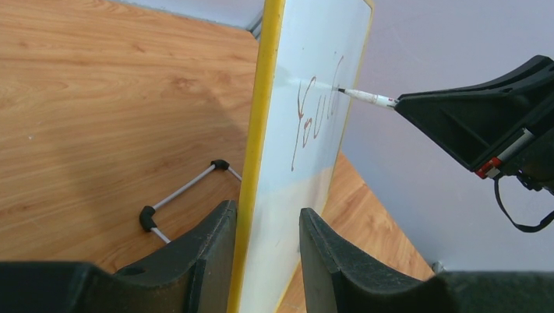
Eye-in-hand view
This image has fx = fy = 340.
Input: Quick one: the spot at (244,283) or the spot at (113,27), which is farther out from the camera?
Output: The spot at (113,27).
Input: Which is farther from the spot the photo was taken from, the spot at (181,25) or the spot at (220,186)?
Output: the spot at (181,25)
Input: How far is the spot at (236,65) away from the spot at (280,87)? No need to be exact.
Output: Roughly 0.53 m.
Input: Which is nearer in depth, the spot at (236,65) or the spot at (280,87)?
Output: That's the spot at (280,87).
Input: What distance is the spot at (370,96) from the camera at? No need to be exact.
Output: It's roughly 0.30 m from the lens.
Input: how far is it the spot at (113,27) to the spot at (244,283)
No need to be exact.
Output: 0.41 m or so.
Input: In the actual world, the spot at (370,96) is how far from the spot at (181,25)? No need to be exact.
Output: Approximately 0.41 m.
